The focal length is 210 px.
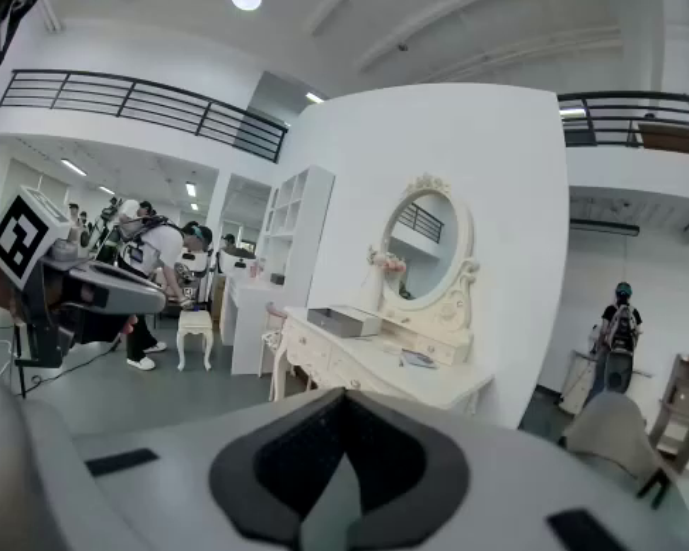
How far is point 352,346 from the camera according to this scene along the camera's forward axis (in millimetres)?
736

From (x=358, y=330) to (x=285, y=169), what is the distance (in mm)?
3078

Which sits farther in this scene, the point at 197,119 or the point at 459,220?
the point at 197,119

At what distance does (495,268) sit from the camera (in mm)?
734

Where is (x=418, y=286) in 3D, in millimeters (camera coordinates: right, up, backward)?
(368, -55, -1030)

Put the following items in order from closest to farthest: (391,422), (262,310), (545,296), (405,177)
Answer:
1. (391,422)
2. (545,296)
3. (405,177)
4. (262,310)

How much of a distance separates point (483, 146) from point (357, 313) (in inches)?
39.89

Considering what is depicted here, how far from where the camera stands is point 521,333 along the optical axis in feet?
2.027

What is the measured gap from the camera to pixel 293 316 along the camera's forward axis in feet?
3.459

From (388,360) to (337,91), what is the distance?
513.4 centimetres

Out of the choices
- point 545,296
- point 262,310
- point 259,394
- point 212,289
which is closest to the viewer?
point 545,296

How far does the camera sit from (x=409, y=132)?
1.199 metres

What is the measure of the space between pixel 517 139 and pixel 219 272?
3310 millimetres

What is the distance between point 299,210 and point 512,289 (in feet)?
5.208

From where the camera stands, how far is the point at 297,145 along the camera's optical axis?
289.5 cm

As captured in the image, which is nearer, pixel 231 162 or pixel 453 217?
pixel 453 217

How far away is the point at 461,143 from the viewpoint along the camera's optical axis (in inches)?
35.77

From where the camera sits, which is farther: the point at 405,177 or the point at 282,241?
the point at 282,241

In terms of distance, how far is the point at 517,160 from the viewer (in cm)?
69.6

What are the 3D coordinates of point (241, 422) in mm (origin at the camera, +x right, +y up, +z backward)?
(-39, -54, -65)

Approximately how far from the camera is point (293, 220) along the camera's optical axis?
6.041 ft

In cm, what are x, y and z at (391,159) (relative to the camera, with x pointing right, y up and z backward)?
(30.1, 76.6, -129.5)

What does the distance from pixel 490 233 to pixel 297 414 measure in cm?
95.9
